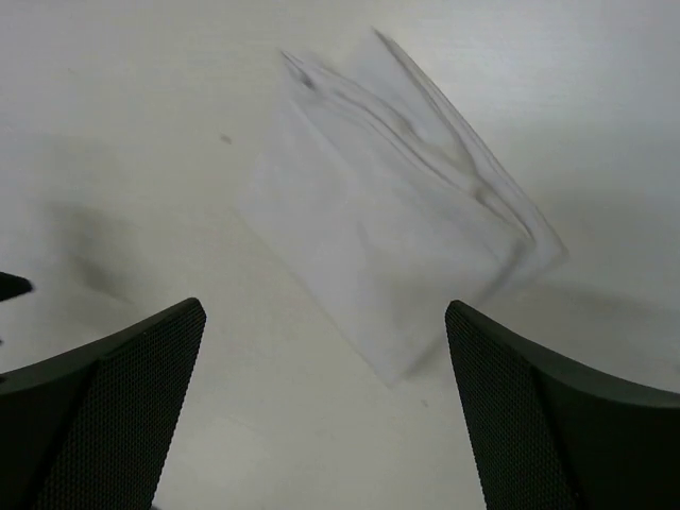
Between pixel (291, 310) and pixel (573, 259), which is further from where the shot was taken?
pixel (291, 310)
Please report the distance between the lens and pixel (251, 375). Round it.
16 inches
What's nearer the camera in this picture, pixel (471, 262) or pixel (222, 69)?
pixel (471, 262)
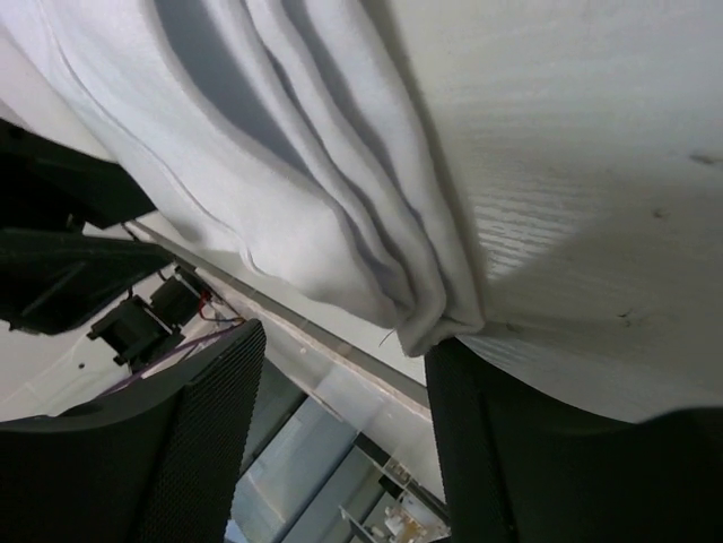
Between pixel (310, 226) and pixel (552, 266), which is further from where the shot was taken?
pixel (310, 226)
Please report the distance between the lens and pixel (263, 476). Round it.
162 inches
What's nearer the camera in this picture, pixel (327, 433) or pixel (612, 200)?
pixel (612, 200)
